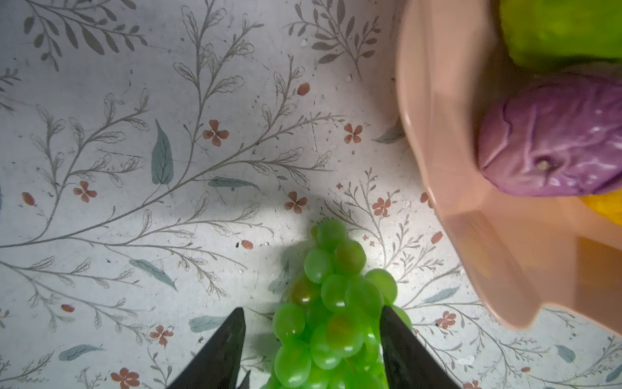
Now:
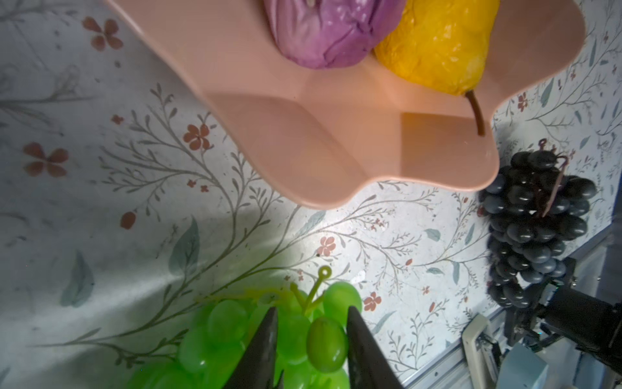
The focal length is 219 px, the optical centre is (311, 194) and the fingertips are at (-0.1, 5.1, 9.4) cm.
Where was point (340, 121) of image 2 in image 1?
[517, 235]
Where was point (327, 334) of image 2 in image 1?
out of view
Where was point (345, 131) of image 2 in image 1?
[520, 247]
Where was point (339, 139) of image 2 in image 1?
[516, 258]
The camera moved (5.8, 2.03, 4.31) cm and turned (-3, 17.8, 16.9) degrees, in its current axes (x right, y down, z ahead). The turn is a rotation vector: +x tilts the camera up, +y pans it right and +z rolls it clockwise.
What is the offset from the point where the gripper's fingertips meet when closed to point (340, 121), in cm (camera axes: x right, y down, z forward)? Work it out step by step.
In image 1: (517, 235)
Lens distortion: small
Corrected for the turn = (517, 235) rotated by (3, -17.8, -16.9) degrees = (416, 176)
Shift in x = 416 - 340 = 76 px
Pixels from centre = 416 - 311 = 105 px
Depth = (focal length * move right - pixels from centre * move ahead) / shift = (219 * 5.8 - 105 * 4.31) / 76 = (1270.2 - 452.55) / 76 = 817.65 / 76 = 10.8 cm
Right of the camera ~ 1.4 cm
Down from the camera ~ -3.4 cm
From the fingertips = (right, down, depth) - fingertips = (1.4, -3.4, 10.8) - (-0.1, 5.1, 9.4) = (1.5, -8.5, 1.4) cm
Between the fingers? no
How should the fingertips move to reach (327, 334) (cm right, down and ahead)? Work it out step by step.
In image 1: out of view, so can't triangulate
Depth by eye ~ 8.4 cm
Right of the camera ~ 0.6 cm
Down from the camera ~ 5.0 cm
From the fingertips = (right, down, depth) - fingertips = (0.6, 5.0, 8.4) - (-0.1, 5.1, 9.4) = (0.7, -0.1, -1.0) cm
Between the fingers? yes
